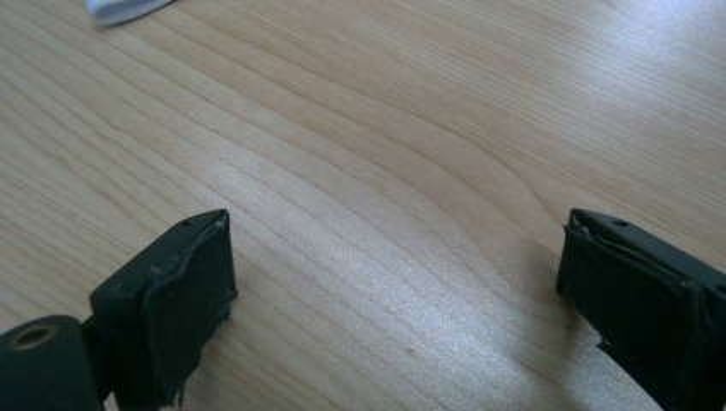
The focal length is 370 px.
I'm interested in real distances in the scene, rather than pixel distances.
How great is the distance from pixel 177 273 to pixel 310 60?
0.102 m

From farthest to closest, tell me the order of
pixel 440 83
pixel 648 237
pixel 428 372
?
pixel 440 83 > pixel 428 372 > pixel 648 237

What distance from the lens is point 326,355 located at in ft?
0.308

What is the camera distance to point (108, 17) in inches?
5.89

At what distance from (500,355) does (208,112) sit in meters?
0.119

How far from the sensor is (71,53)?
0.145m

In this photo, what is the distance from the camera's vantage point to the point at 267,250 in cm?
10.7

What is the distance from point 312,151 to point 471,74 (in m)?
0.066

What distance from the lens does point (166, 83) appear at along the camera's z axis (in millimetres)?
137

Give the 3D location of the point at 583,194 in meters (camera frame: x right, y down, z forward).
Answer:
(0.068, -0.003, 0.113)

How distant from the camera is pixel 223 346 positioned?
95mm

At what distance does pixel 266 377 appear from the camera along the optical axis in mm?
92

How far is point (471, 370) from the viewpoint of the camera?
0.092 metres

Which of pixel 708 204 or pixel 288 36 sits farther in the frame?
pixel 288 36

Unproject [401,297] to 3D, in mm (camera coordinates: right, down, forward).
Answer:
(11, 25, 100)

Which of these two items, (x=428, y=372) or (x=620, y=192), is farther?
(x=620, y=192)

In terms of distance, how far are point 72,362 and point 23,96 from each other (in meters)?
0.134
